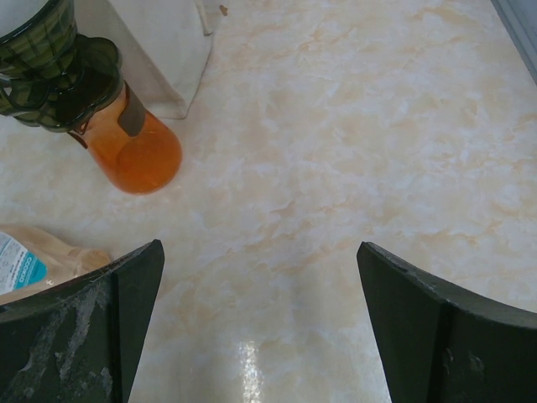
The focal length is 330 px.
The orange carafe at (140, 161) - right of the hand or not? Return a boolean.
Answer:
false
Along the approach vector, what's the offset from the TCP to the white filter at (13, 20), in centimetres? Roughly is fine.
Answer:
11 cm
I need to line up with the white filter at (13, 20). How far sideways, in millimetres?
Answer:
135 mm left
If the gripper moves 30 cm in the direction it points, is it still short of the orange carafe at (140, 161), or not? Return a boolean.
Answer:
false
